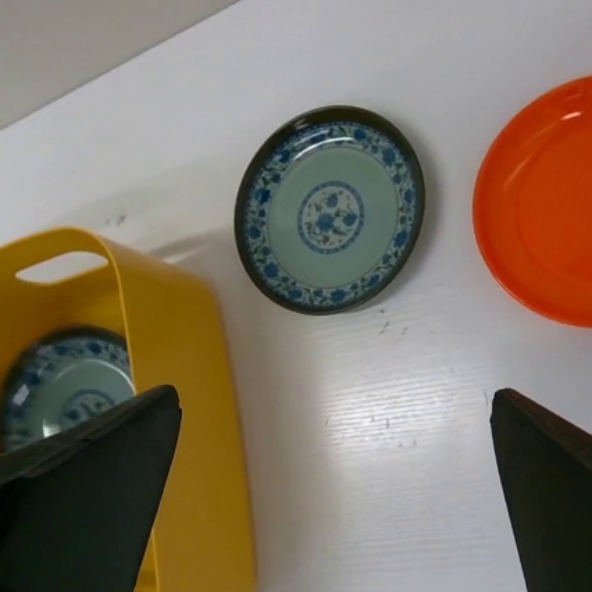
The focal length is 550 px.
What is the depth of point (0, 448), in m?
0.439
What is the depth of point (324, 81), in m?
0.413
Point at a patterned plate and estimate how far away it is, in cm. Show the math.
Location: (331, 198)
Edges: (282, 304), (376, 115)
Span in the image = sqrt((376 - 282)^2 + (304 - 115)^2) = 211 px
Real span ≈ 14.9 cm
Depth = focal length * real span / span in the image = 550 * 14.9 / 211 = 38.8 cm
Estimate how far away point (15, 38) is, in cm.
45.1
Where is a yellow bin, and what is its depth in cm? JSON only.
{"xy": [195, 589], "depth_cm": 33.2}
